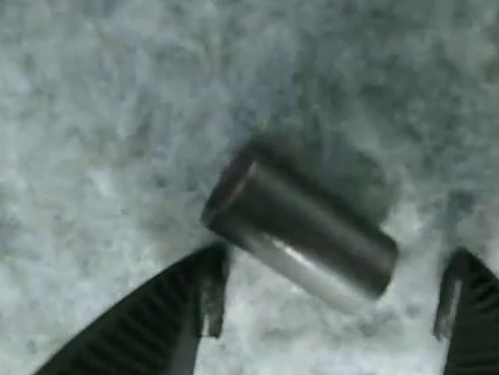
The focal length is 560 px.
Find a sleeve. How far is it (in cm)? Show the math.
Pixel: (303, 227)
Edges: (222, 172), (389, 283)
Span in pixels = sqrt((389 - 222)^2 + (283 - 172)^2) = 201 px
True span: about 3.8 cm
Depth = focal length * true span / span in pixels = 560 * 3.8 / 201 = 10.6 cm
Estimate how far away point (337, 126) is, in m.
0.105
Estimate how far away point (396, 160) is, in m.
0.108
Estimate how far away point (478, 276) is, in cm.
11.1
